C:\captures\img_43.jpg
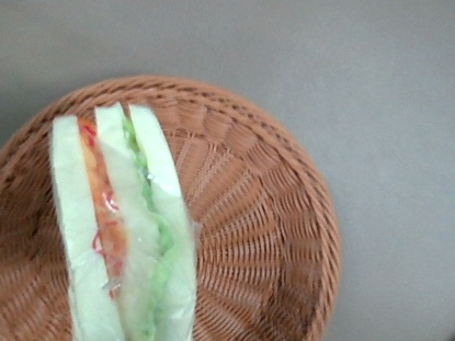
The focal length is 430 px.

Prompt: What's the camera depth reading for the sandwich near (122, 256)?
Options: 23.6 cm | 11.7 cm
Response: 11.7 cm

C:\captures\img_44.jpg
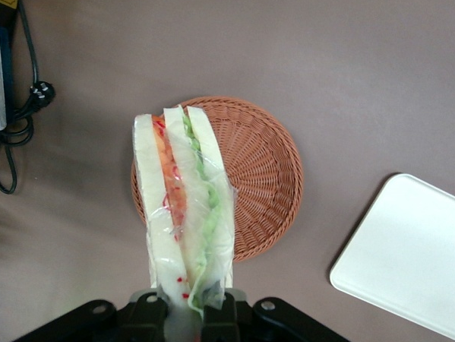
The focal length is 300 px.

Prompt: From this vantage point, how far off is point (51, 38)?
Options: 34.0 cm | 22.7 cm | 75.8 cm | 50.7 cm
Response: 50.7 cm

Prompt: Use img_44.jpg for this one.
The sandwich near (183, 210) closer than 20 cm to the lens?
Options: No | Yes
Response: Yes

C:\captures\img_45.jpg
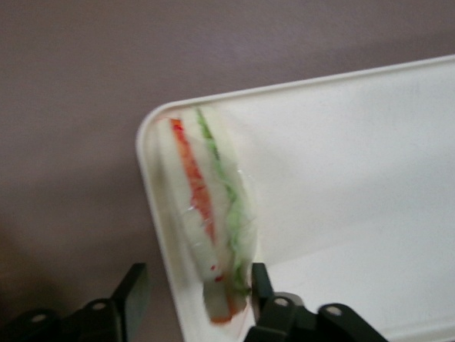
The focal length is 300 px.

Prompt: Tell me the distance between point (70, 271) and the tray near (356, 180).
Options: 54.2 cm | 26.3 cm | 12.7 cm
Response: 26.3 cm

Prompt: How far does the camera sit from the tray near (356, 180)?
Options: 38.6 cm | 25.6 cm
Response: 25.6 cm

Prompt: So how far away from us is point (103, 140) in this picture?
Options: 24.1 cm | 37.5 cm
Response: 24.1 cm

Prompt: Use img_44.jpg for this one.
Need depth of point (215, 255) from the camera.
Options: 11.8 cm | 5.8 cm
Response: 11.8 cm

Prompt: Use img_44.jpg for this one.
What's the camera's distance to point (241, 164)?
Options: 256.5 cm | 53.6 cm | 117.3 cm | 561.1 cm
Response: 53.6 cm

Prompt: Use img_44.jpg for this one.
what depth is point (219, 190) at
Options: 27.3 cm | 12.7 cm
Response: 12.7 cm

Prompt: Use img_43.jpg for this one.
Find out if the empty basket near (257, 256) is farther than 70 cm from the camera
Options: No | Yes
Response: No

